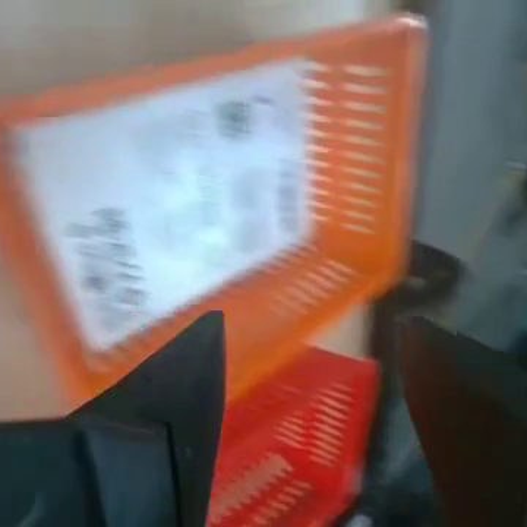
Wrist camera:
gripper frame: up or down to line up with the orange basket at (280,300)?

down

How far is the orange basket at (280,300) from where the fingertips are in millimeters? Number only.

97

